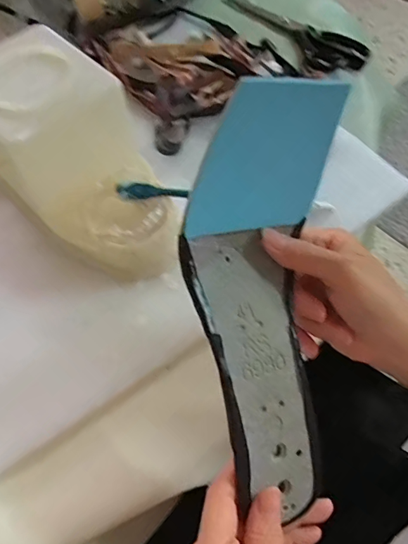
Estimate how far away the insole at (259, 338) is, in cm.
25.0
